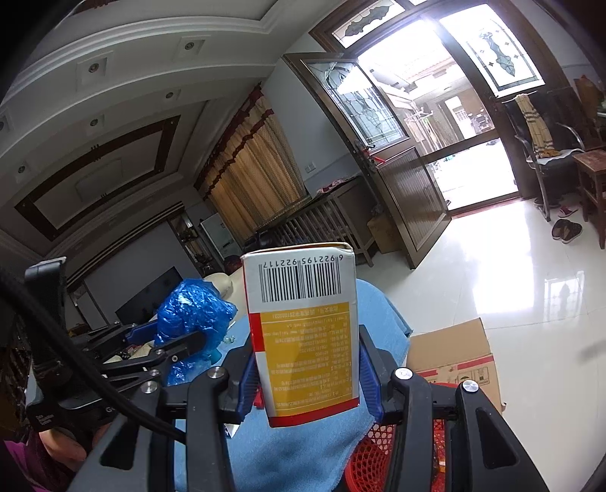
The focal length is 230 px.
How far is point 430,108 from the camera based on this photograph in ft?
5.861

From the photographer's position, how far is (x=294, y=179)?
10.218 ft

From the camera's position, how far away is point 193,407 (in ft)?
0.180

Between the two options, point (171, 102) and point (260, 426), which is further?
point (171, 102)

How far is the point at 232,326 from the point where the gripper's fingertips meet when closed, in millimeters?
999

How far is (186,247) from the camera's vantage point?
14.745 ft

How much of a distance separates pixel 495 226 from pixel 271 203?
123.67 inches

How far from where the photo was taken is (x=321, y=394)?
0.294 ft

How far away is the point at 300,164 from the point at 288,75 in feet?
4.169

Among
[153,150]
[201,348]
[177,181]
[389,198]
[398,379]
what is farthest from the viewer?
[177,181]

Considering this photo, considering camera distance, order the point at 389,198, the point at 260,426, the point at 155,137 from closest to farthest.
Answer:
the point at 260,426, the point at 389,198, the point at 155,137

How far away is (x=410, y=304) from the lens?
143.5cm

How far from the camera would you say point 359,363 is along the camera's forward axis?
96mm

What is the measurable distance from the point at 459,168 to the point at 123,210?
17.661ft

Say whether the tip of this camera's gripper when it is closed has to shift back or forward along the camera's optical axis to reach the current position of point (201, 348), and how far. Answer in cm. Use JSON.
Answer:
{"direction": "forward", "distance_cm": 3.2}

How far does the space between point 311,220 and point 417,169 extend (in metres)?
1.226

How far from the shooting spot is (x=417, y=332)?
1.179 metres

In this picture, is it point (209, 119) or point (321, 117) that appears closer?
point (321, 117)

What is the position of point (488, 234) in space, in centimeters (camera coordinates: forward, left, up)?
(148.5, -150.7, 27.4)

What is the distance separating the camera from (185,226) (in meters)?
4.539

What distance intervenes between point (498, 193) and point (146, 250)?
582.4cm

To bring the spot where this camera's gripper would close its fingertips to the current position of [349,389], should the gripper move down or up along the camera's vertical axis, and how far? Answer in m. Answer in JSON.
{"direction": "down", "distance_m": 0.019}

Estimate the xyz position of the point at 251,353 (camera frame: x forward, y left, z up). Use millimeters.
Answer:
(89, 23, -35)

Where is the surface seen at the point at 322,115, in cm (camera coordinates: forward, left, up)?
(232.3, -18.0, 177.8)

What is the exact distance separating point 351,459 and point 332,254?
356 mm

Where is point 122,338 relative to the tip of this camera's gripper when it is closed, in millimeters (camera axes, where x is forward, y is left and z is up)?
(34, 177, -32)

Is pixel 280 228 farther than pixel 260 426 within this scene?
Yes
